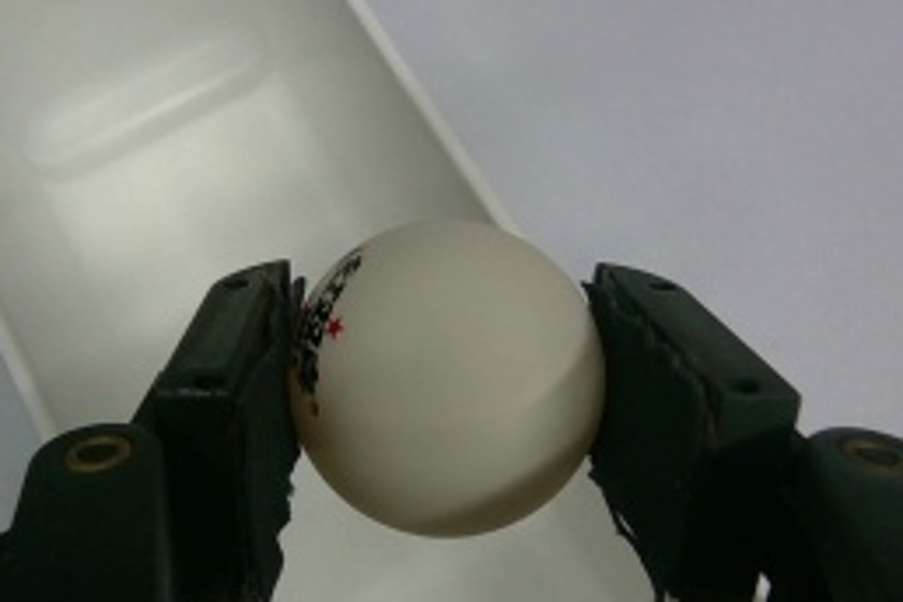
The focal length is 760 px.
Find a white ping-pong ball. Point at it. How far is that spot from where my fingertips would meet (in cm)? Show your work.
Where the fingertips would meet: pixel (439, 345), depth ≈ 11.2 cm
White ping-pong ball: pixel (446, 376), depth ≈ 8.6 cm
Ahead = object depth - fingertip depth = 8.6 - 11.2 = -2.6 cm
Right of the fingertips ≈ -0.2 cm
Down from the fingertips ≈ 0.2 cm
Total distance = √(ahead² + right² + down²) = √((-2.6)² + (-0.2)² + 0.2²) = 2.6 cm
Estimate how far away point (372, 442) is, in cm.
8.6
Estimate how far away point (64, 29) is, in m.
0.224
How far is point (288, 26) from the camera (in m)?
0.225
